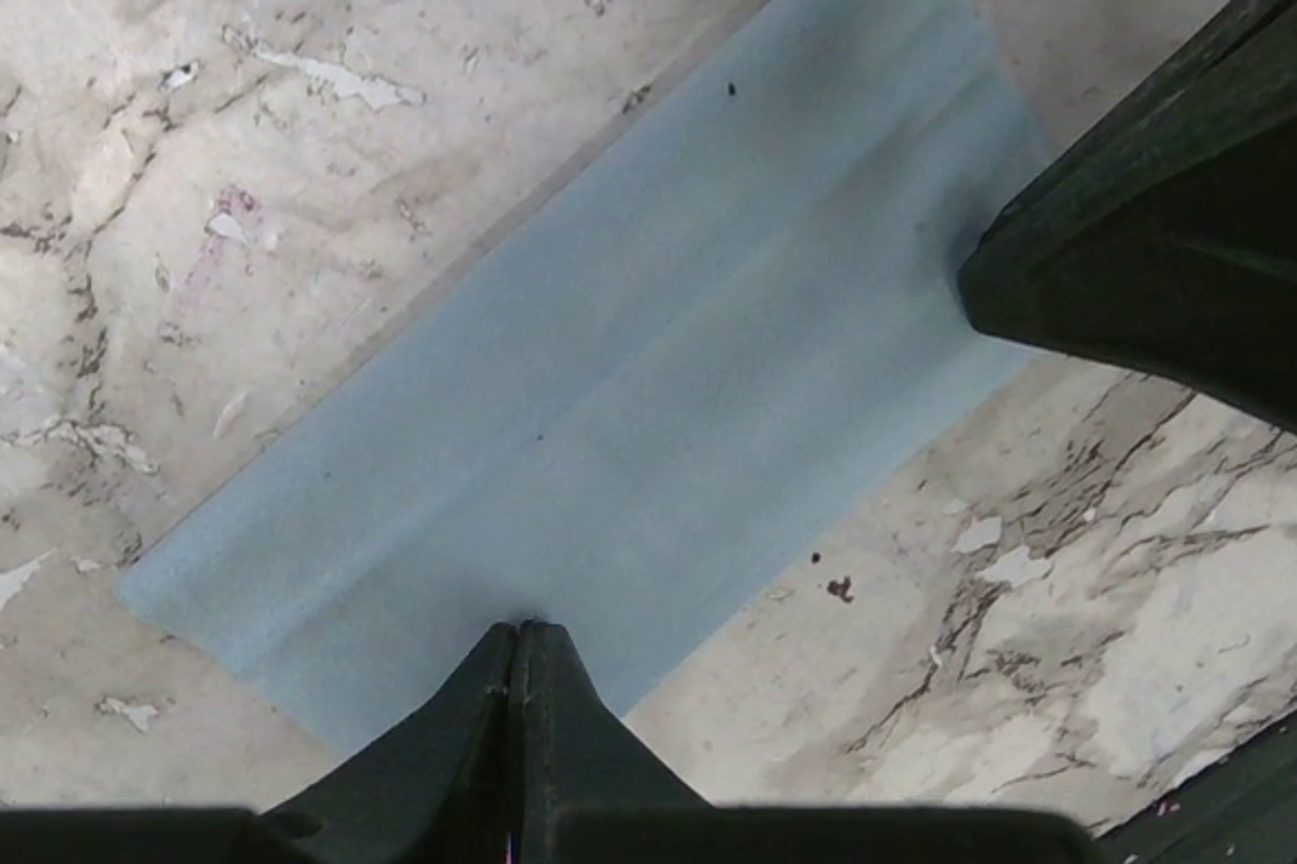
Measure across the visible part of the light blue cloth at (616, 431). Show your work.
Real size ≈ 13.8 cm
Edge pixels: (295, 716), (1007, 86)
Apparent size = √((1007 − 295)² + (716 − 86)²) = 951 px
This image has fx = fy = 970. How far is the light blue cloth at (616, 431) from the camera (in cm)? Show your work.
Depth = focal length × real size ÷ apparent size = 970 × 13.8 ÷ 951 = 14.1 cm
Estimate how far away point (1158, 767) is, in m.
0.193
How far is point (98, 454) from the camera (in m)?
0.129
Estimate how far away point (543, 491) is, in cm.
14.2
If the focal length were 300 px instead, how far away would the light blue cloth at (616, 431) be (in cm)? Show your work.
Depth = focal length × real size ÷ apparent size = 300 × 13.8 ÷ 951 = 4.4 cm
